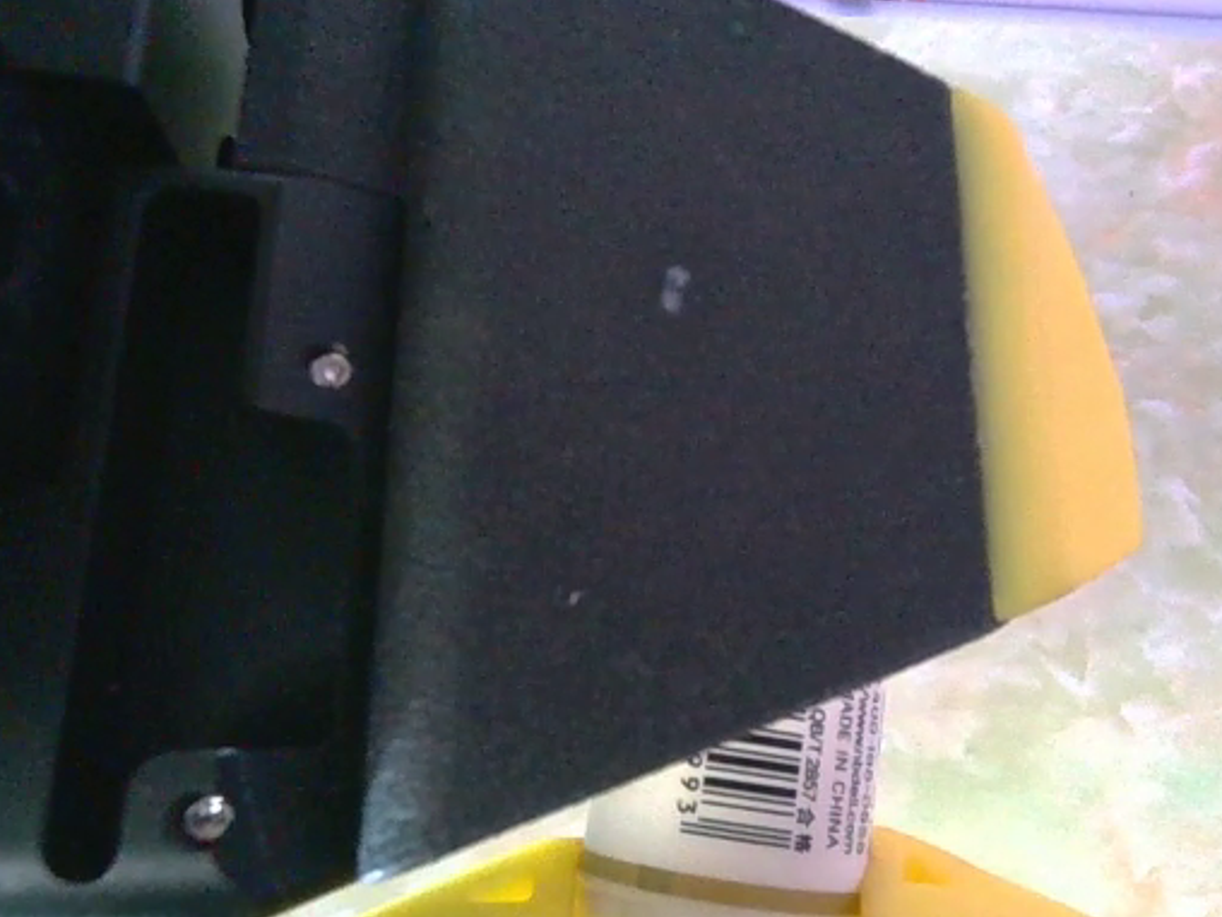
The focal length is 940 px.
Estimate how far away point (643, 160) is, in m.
0.05
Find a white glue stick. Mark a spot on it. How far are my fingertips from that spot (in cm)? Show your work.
Where the fingertips would meet: pixel (705, 886), depth ~ 9.3 cm
White glue stick: pixel (725, 860), depth ~ 7.2 cm
Ahead = object depth - fingertip depth = 7.2 - 9.3 = -2.1 cm
Right of the fingertips ~ 0.1 cm
Down from the fingertips ~ -1.0 cm
Distance = sqrt(ahead**2 + right**2 + down**2) = sqrt((-2.1)**2 + 0.1**2 + (-1.0)**2) = 2.3 cm
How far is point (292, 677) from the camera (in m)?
0.05
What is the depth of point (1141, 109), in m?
0.40
